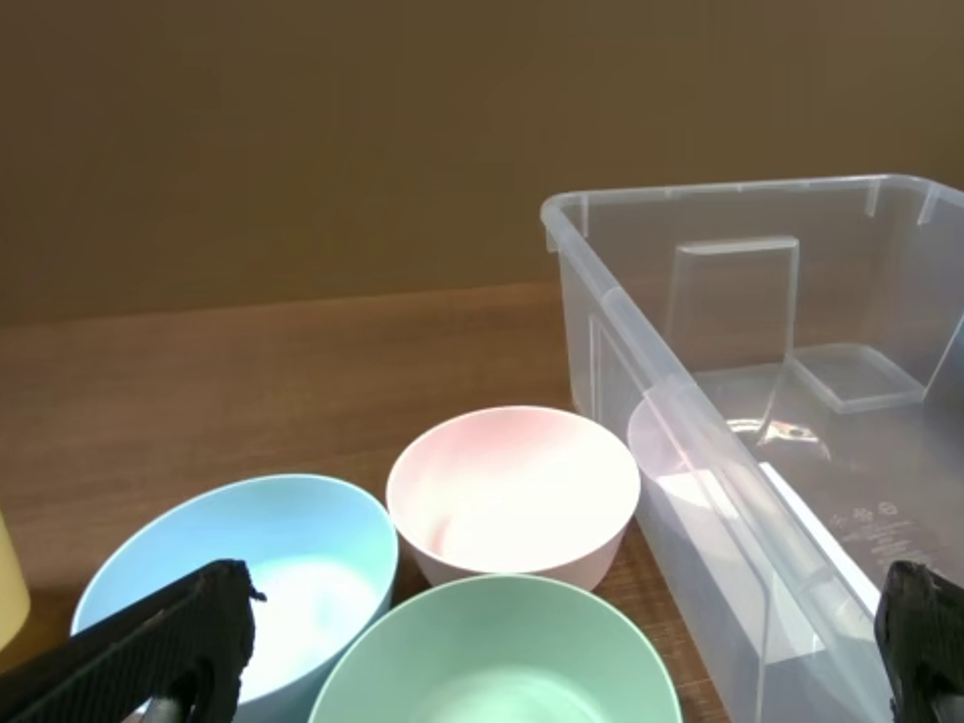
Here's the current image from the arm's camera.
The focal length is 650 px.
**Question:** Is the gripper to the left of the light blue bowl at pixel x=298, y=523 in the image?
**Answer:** no

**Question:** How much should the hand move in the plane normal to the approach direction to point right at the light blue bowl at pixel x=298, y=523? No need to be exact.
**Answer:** left: 0.13 meters, down: 0.13 meters

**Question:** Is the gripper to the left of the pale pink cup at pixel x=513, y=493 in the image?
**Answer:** no

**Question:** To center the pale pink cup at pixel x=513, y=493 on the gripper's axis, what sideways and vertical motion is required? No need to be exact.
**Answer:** left: 0.03 meters, down: 0.15 meters

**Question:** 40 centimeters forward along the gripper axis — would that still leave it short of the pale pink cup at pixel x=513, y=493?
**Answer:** no

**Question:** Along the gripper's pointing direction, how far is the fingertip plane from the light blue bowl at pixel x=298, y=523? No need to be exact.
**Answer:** 0.18 meters

